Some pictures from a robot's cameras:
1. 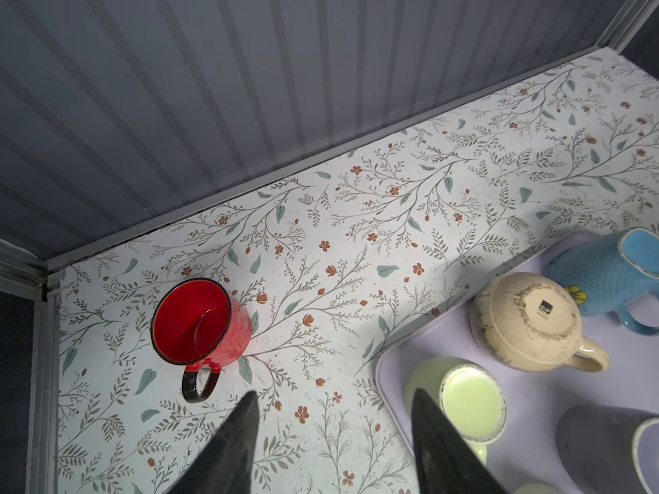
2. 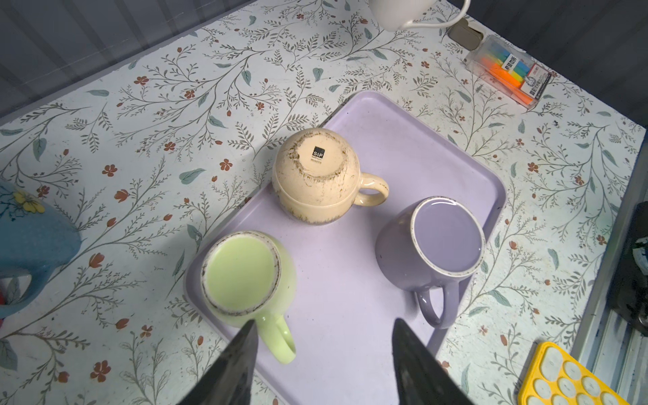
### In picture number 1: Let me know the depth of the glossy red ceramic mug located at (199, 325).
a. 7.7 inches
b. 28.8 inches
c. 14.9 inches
c. 14.9 inches

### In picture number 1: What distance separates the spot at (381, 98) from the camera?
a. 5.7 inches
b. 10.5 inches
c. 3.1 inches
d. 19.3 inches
d. 19.3 inches

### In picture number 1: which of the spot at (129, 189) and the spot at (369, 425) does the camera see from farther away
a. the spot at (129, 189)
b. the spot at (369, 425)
a. the spot at (129, 189)

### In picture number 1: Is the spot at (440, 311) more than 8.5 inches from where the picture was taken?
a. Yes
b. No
a. Yes

